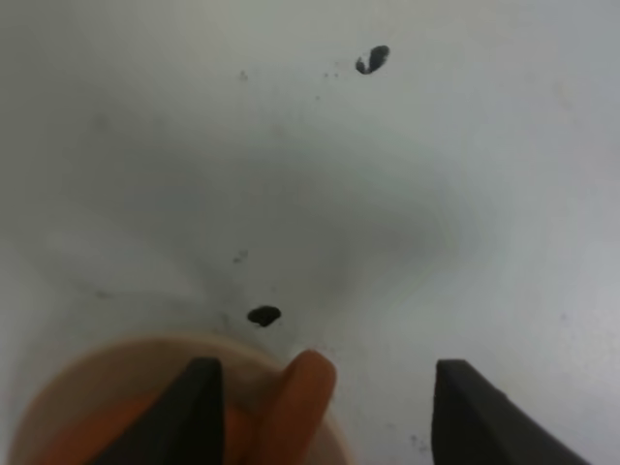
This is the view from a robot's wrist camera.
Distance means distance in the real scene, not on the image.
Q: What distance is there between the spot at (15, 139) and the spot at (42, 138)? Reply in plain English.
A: 0.8 cm or so.
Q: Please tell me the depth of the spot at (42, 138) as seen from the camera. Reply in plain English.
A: It's about 16.3 cm away.
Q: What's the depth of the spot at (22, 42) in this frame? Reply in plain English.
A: Estimated at 15.9 cm.
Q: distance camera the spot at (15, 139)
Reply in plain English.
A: Its depth is about 16.3 cm.
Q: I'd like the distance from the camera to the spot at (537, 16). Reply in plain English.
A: I'd say 14.3 cm.
